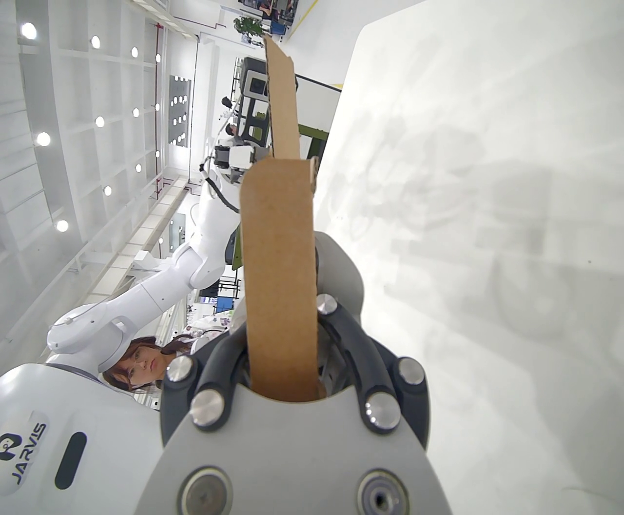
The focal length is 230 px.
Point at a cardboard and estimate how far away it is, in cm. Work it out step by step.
Position in the image: (276, 188)
Edge pixels: (241, 220), (312, 219)
Apparent span = sqrt((312 - 241)**2 + (220 - 219)**2) = 71 px
Actual span ~ 2.2 cm
Depth = focal length * actual span / apparent span = 230 * 2.2 / 71 = 7.1 cm
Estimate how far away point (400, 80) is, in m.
0.34
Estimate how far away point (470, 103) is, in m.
0.22
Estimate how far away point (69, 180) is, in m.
4.06
